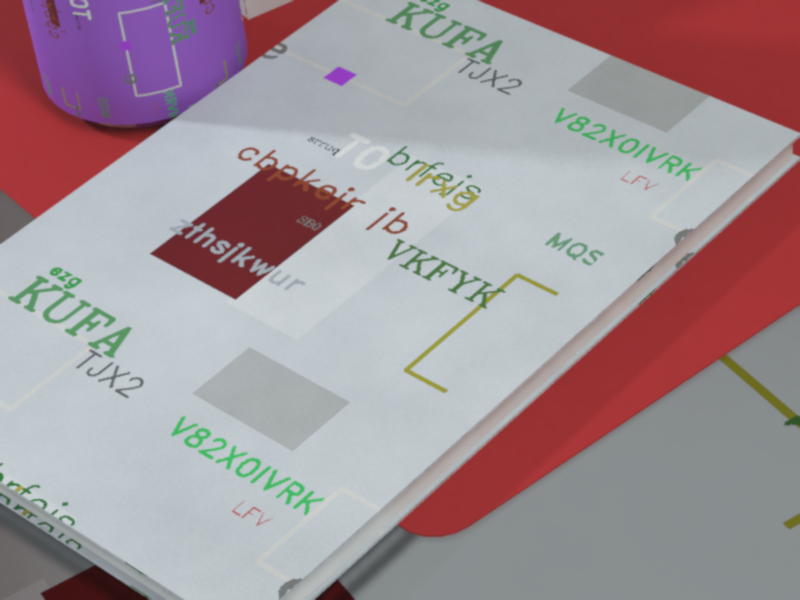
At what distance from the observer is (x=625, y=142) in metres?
0.720

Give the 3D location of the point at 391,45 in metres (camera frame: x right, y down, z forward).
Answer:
(-0.003, -0.080, 0.768)

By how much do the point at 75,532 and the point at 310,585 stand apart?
6.5 centimetres

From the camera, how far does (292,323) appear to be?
674 mm

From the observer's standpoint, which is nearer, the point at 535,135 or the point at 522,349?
the point at 522,349

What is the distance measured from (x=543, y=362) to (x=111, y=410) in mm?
117

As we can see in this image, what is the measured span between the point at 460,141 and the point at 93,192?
11.0cm

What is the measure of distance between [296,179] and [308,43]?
6.9 cm

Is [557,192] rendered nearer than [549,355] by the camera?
No

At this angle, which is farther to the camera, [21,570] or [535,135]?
[535,135]

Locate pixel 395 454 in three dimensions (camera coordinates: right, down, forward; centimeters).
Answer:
(-0.1, 4.0, 63.2)

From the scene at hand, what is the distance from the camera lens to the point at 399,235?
2.289 ft

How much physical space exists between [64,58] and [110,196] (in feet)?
0.170

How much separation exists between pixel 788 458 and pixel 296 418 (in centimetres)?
12.9

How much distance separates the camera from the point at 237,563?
60.9 centimetres

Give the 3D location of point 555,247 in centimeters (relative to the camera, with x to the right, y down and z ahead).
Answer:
(4.4, -1.5, 68.7)

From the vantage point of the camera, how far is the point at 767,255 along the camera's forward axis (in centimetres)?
69.1

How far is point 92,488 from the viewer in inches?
24.94

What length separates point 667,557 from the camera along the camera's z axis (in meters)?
0.610

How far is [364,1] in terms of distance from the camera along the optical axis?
78.8 centimetres

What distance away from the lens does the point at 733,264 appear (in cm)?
68.9
